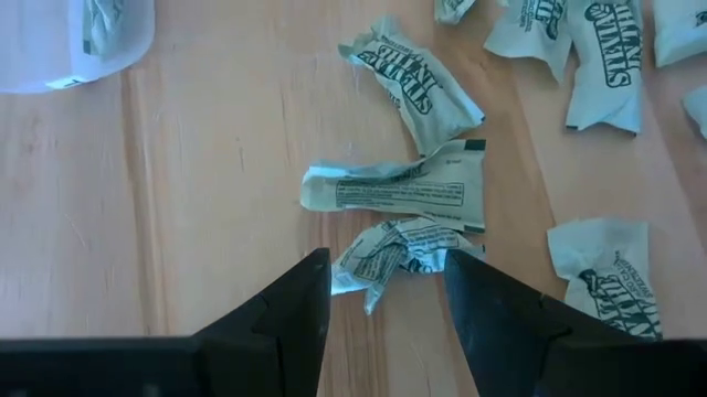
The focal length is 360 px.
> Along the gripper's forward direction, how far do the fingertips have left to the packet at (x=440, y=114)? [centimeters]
2.7
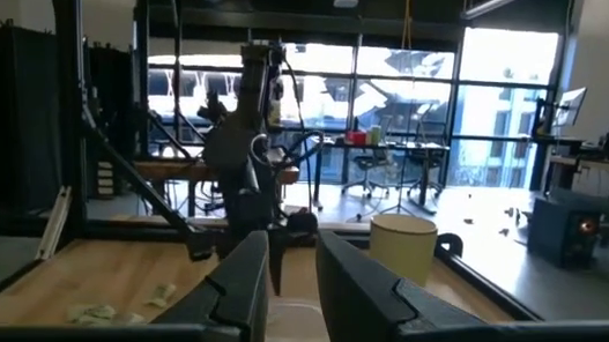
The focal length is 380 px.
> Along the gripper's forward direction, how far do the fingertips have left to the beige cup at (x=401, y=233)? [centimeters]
36.5
